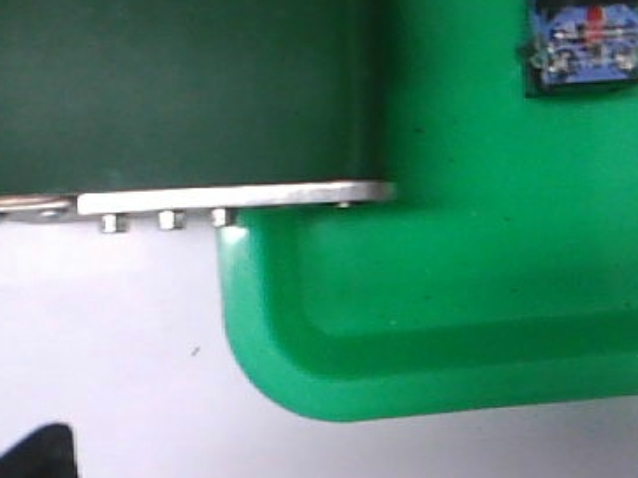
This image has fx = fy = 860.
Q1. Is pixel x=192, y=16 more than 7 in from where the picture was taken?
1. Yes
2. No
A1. 1

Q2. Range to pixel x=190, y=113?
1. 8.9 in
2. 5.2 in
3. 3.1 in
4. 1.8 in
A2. 1

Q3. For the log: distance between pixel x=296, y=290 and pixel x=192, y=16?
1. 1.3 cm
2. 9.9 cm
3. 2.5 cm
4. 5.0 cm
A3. 2

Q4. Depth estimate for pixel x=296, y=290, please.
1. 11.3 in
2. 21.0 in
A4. 1

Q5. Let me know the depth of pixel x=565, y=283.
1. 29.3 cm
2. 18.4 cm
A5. 1

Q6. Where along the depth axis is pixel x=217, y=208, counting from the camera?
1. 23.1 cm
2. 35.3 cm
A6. 1

